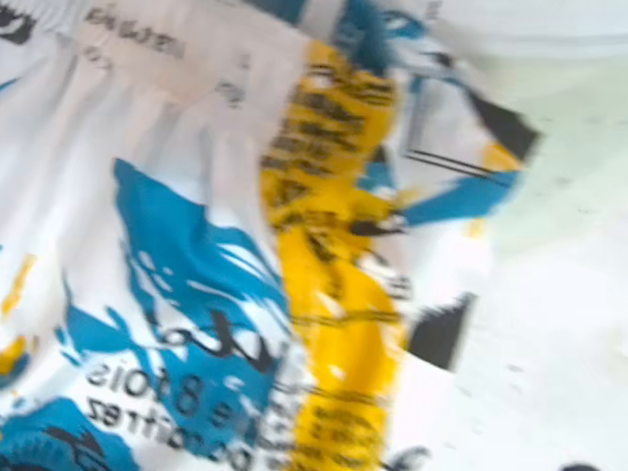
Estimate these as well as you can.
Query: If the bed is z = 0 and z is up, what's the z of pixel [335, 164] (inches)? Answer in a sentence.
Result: Its height is 1.6 inches.
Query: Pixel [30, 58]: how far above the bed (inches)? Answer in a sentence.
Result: Its height is 1.5 inches.
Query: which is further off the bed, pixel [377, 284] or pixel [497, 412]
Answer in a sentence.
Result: Pixel [377, 284] is higher.
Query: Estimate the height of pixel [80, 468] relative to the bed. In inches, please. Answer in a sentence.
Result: It's 1.2 inches up.
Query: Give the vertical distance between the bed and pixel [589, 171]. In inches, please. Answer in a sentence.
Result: It's 0.0 inches up.
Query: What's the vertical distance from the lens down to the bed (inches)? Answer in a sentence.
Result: The camera is at 7.1 inches.
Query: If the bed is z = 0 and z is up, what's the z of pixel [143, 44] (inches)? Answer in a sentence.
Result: It's 1.5 inches up.
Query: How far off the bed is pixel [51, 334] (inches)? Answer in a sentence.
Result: Its height is 1.7 inches.
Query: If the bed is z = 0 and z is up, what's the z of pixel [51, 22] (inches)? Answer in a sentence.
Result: It's 1.6 inches up.
